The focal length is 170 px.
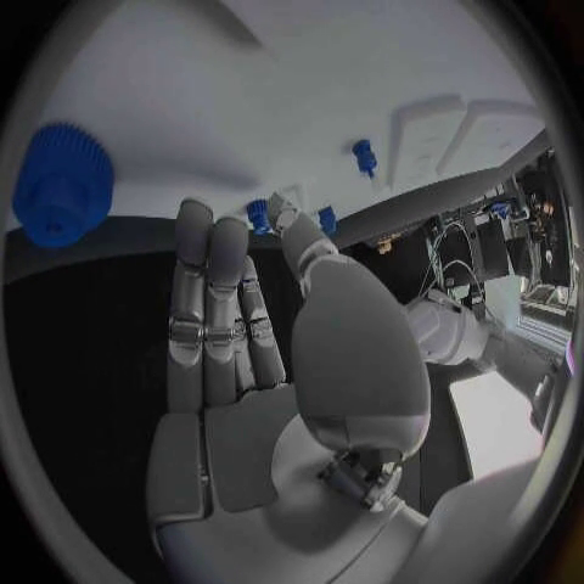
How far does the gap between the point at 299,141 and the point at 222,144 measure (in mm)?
45

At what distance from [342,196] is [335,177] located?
0.048m

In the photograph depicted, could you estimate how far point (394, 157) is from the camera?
0.102 metres

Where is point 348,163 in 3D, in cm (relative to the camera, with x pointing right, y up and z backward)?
(5.0, 8.4, -11.3)

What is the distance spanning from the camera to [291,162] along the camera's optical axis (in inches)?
3.92

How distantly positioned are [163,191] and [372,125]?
13.5cm

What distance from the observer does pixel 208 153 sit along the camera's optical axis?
0.230ft

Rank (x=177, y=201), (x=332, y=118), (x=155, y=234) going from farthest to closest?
1. (x=155, y=234)
2. (x=177, y=201)
3. (x=332, y=118)

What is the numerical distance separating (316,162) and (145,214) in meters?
0.129

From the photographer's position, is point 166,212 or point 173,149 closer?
point 173,149

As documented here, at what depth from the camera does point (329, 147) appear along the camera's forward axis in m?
0.092

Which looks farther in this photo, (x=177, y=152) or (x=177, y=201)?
(x=177, y=201)

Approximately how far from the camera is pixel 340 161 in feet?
0.356

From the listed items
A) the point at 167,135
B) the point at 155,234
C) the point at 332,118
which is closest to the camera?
the point at 167,135

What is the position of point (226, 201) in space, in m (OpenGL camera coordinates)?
(-0.048, 0.058, -0.119)

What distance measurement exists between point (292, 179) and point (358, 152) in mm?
53

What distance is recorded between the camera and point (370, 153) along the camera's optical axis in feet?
0.292

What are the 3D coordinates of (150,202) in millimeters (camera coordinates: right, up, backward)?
(-90, 47, -80)

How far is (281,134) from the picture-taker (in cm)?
7.4

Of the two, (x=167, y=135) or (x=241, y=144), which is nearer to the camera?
(x=167, y=135)

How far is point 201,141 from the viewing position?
6.1cm

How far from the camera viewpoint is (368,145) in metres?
0.088

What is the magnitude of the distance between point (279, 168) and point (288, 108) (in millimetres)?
43
